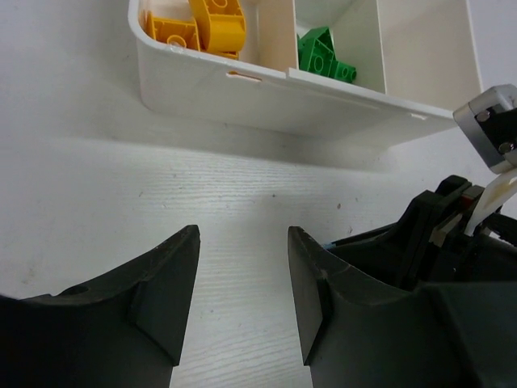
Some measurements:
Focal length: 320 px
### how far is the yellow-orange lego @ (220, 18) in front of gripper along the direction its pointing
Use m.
0.164

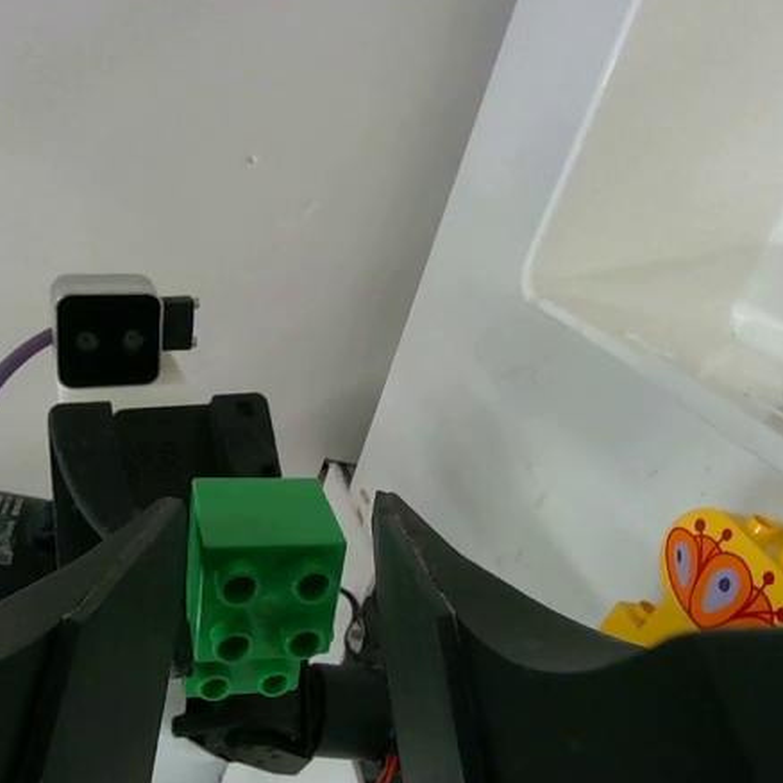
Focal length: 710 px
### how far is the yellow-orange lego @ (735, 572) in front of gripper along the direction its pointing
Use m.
0.026

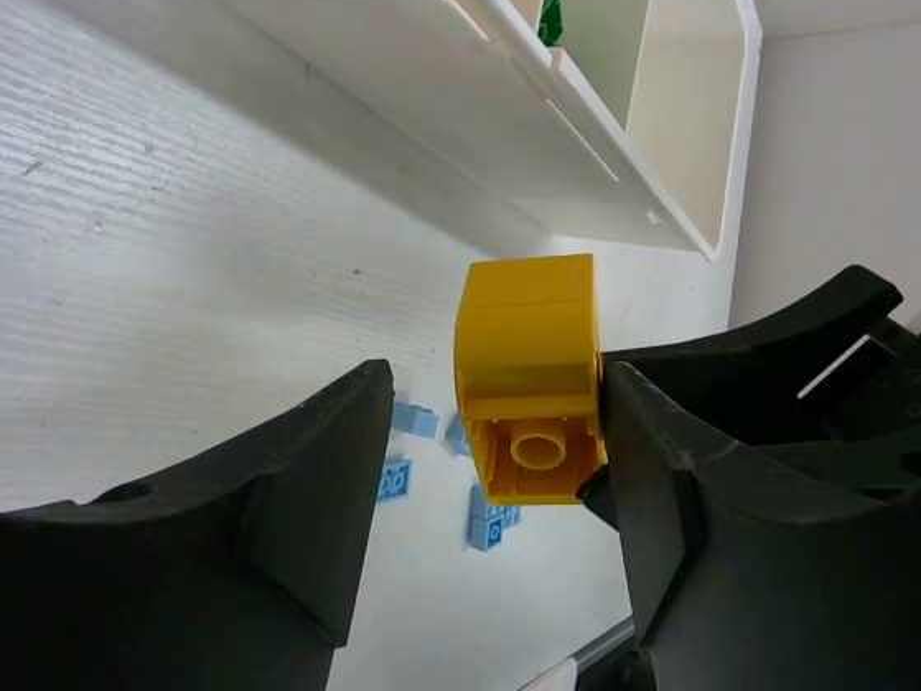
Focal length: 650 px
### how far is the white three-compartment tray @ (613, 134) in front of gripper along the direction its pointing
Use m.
0.094

